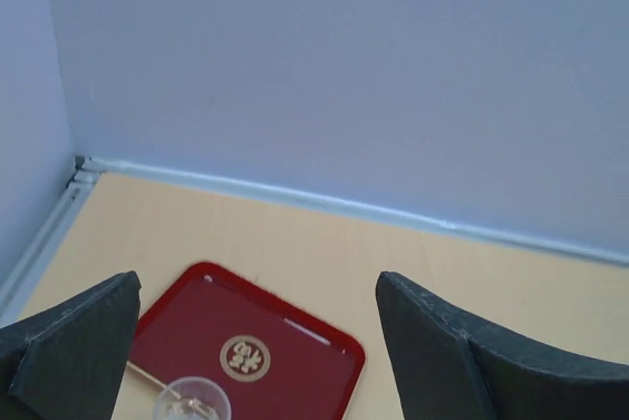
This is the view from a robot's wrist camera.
### What about the tray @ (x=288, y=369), within 60 centimetres of the jaw tips?
Yes

### The distance from the gripper fingertips to the gold emblem is what? No need to be exact.
Right now, the gold emblem is 35 centimetres from the gripper tips.

